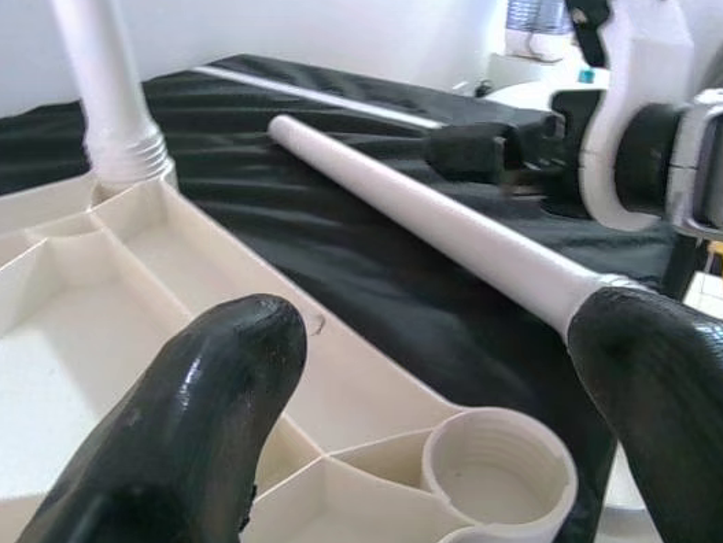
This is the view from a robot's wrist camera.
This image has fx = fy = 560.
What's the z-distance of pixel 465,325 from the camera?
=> 314 millimetres
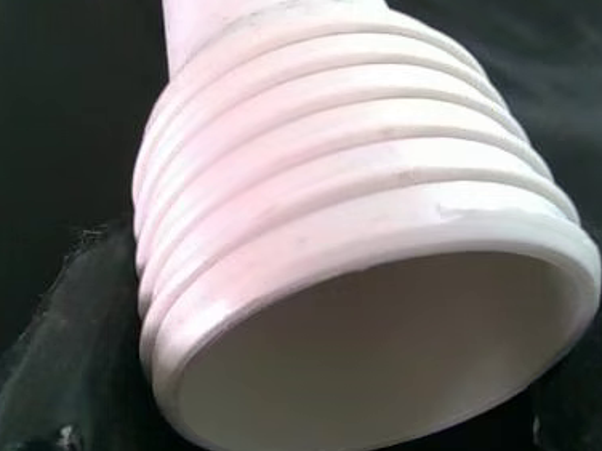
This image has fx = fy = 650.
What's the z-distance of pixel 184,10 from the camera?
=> 91 millimetres
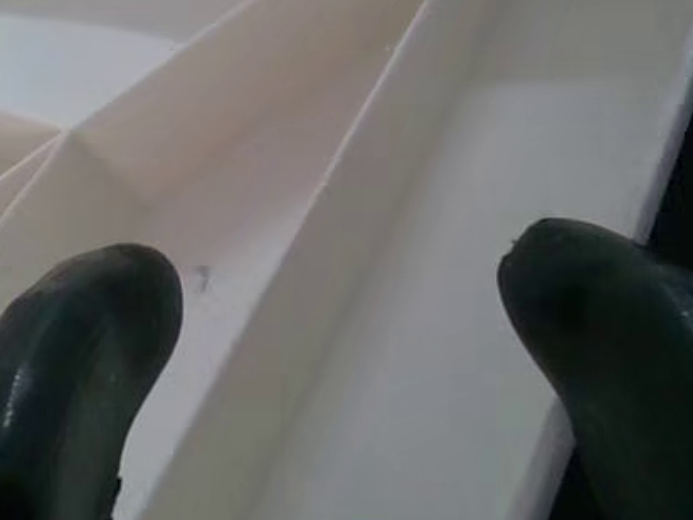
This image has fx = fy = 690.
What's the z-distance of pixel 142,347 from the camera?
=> 75 millimetres
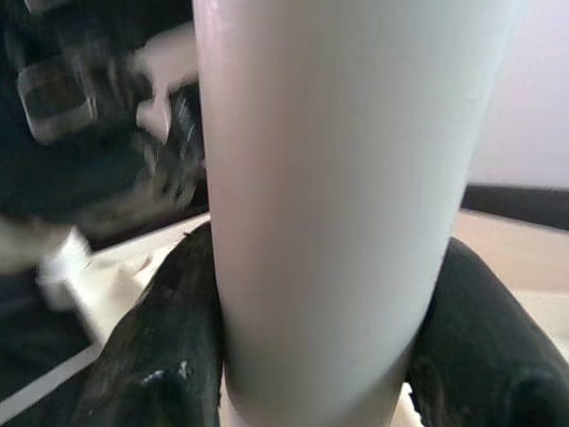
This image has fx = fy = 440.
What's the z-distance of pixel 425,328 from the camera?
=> 68 millimetres
